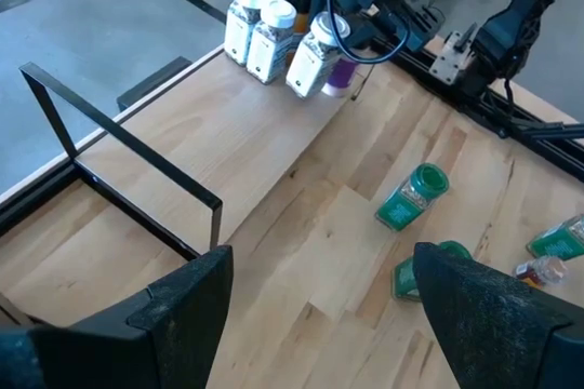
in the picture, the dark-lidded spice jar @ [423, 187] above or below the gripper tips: Above.
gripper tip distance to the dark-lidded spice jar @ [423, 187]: 34.3 cm.
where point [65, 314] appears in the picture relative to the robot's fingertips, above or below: Below.
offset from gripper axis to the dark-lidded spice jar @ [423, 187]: Right 15.0 cm, down 7.5 cm.
